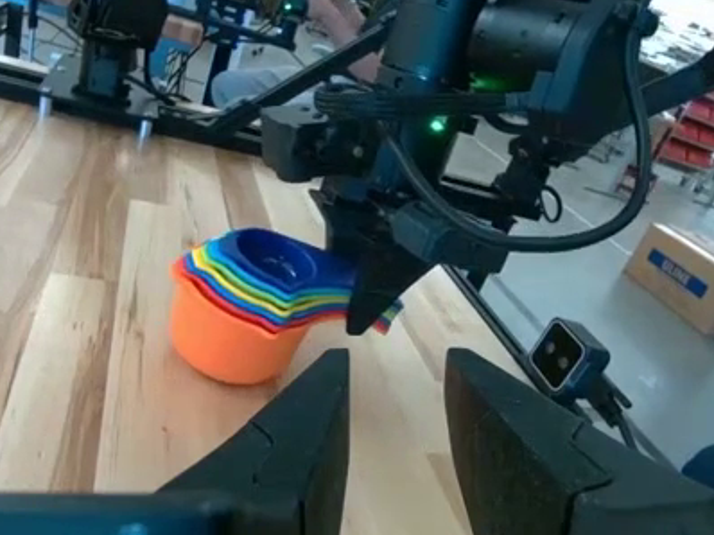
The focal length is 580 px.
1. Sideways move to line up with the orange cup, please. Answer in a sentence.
My estimate is 3.1 in left.
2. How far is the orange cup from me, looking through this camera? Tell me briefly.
About 12.9 in from the camera.
